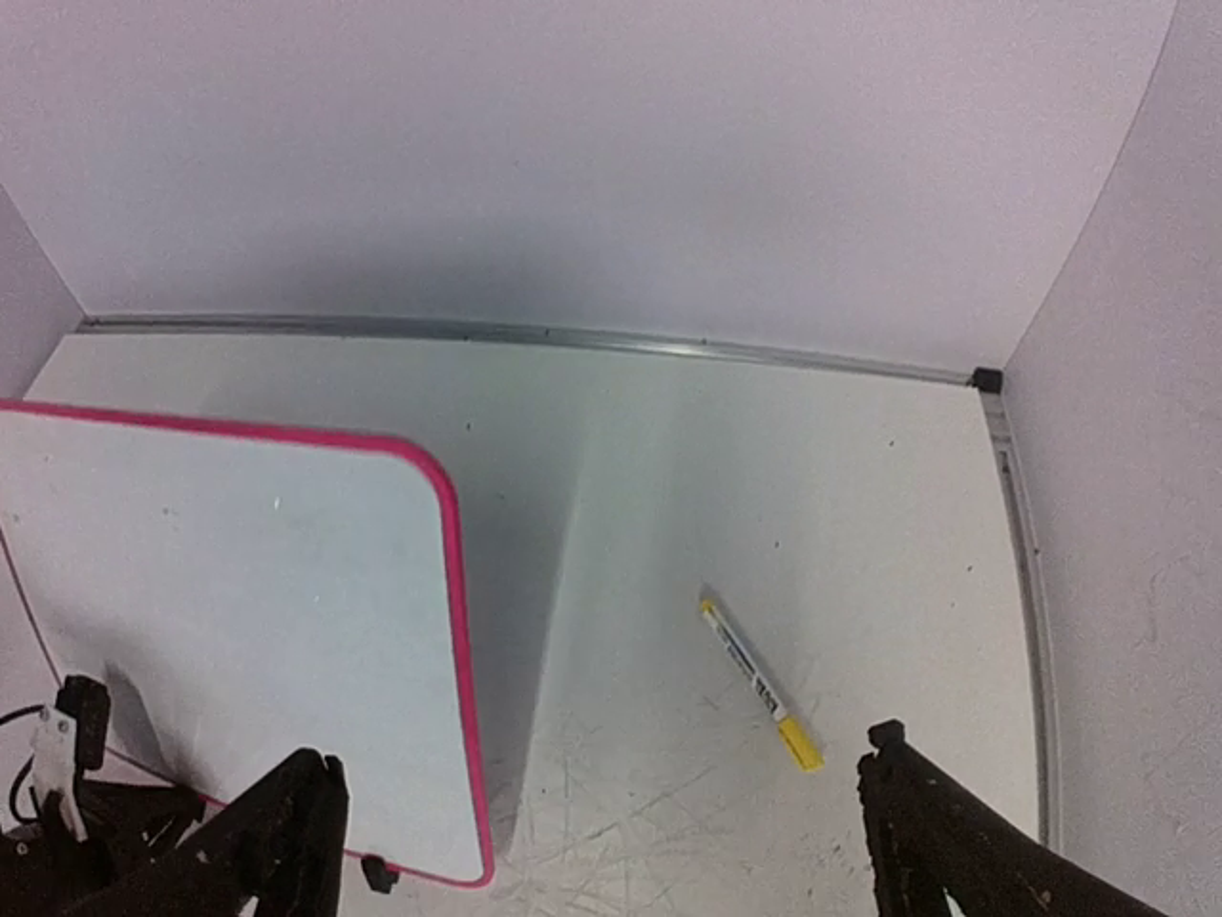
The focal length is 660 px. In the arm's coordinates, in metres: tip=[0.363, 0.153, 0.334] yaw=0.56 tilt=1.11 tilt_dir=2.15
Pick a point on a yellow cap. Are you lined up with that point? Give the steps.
Yellow cap: pixel (795, 736)
Going straight down, the gripper lands at: (627, 861)
Gap right in the image ≈ 0.112 m
Gap up in the image ≈ 0.075 m
Image right, in the arm's axes = (cos(yaw), sin(yaw)) = (cos(0.56), sin(0.56)) = (0.847, 0.531)
Image up, in the arm's axes = (-sin(yaw), cos(yaw)) = (-0.531, 0.847)
Move = gap right × image right + gap up × image up = 0.112 × (0.847, 0.531) + 0.075 × (-0.531, 0.847) = (0.055, 0.123) m
Goal = tip + move = (0.363, 0.153) + (0.055, 0.123) = (0.418, 0.276) m
Length of the move = √(0.055² + 0.123²) = 0.135 m
Lined up (within 0.02 m)? 0.135 ≥ 0.02, so no
